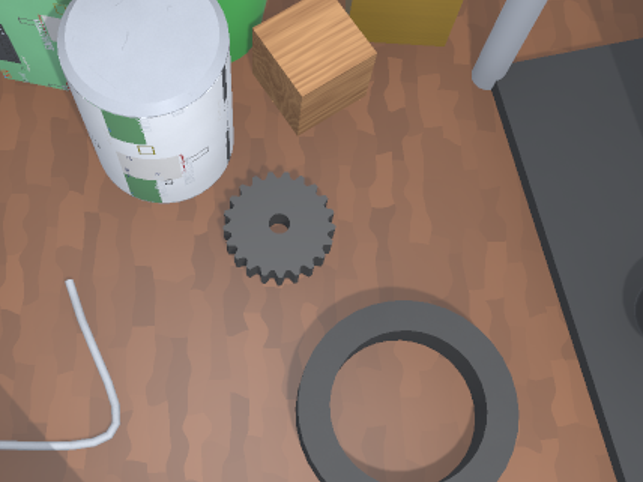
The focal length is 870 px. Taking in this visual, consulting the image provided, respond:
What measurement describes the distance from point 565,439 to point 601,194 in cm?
13.2

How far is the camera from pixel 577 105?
1.613ft

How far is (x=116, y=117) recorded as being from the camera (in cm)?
36.8

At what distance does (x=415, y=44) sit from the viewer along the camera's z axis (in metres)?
0.51

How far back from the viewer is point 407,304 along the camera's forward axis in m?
0.43

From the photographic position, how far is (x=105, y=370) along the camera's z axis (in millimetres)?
432

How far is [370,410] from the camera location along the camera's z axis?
1.443 feet

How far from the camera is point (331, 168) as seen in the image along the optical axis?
48.0cm

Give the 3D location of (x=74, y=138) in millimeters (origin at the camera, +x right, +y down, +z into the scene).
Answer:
(-135, -56, 474)

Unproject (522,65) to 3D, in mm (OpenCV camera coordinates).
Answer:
(112, -98, 497)

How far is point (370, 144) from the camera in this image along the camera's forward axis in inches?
19.14
